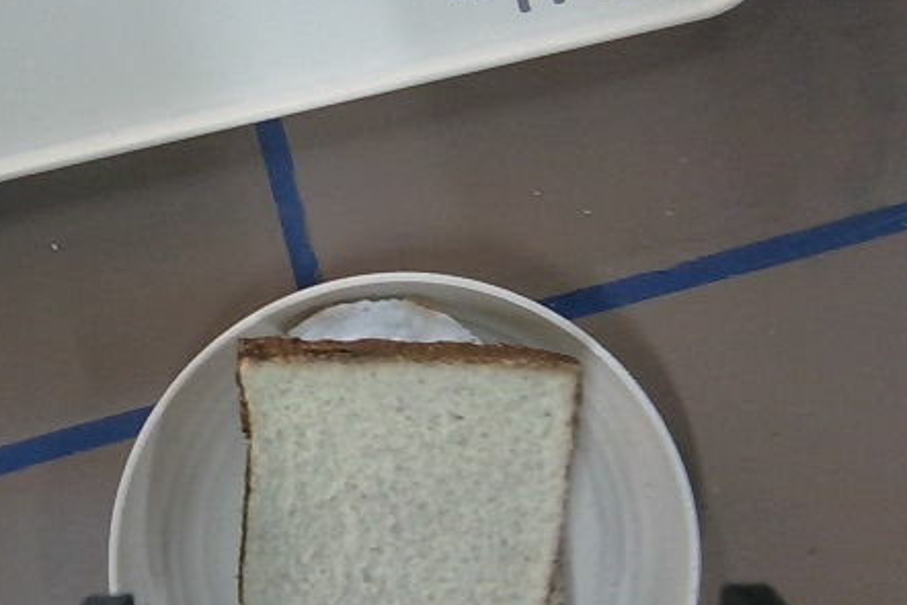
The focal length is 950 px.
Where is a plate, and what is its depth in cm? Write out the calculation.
Pixel: (631, 523)
Edge pixels: (113, 516), (694, 516)
Size in pixels = 694 - 113 = 581 px
Physical size ~ 19.7 cm
Distance = focal length * physical size / size in pixels = 950 * 19.7 / 581 = 32.2 cm
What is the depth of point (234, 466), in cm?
34.5
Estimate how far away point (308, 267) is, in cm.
34.9
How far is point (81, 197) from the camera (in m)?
0.350
